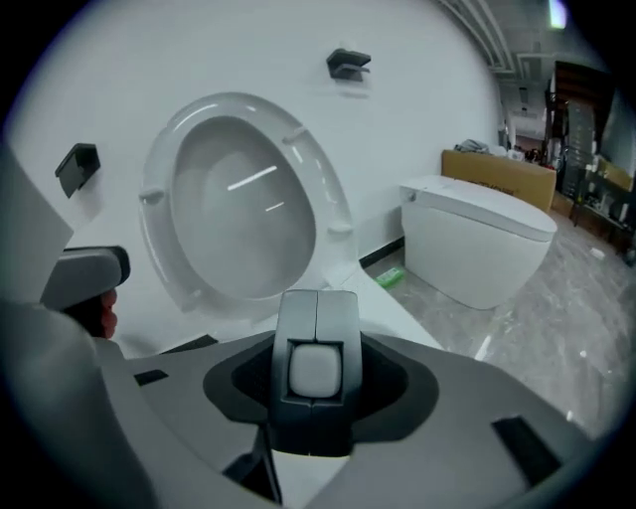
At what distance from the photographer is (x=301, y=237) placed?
10.93 inches

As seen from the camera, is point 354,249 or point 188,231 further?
point 354,249

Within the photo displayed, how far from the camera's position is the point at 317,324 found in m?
0.088

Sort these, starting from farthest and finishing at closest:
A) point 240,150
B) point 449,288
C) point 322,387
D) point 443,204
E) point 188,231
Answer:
point 449,288 → point 443,204 → point 240,150 → point 188,231 → point 322,387

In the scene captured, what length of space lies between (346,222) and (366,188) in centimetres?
55.0

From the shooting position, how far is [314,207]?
0.243 meters

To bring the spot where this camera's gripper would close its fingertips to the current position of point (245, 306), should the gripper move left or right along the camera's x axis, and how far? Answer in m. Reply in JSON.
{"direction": "left", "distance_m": 0.121}

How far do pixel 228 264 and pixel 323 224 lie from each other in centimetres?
18.4

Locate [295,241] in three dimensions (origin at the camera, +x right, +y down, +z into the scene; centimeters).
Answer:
(-4.7, -2.8, 28.7)

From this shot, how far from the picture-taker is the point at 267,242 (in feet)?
0.924

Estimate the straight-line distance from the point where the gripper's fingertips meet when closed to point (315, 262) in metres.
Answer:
0.164

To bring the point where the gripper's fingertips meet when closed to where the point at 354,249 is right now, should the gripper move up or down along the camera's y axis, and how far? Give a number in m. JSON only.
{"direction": "up", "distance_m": 0.066}

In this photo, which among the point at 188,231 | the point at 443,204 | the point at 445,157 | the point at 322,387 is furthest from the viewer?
the point at 445,157

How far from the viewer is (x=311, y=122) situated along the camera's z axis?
47.4cm

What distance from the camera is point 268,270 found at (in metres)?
0.285

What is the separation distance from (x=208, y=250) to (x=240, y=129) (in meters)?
0.212

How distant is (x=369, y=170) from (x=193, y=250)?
77.1cm

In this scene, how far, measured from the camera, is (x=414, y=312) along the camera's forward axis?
618mm

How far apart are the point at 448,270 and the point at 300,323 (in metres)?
0.778

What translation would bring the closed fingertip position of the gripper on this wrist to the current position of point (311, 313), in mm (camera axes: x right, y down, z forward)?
(2, -16, -14)

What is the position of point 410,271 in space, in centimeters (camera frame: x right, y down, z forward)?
(54.2, 9.6, 81.0)

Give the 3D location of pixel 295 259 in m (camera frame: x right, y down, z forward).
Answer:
(-0.046, 0.008, 0.283)

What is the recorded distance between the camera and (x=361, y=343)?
0.084m

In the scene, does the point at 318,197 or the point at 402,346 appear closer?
the point at 402,346

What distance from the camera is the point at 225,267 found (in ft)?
0.773

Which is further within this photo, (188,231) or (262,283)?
(262,283)

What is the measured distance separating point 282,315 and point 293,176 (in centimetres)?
21.9
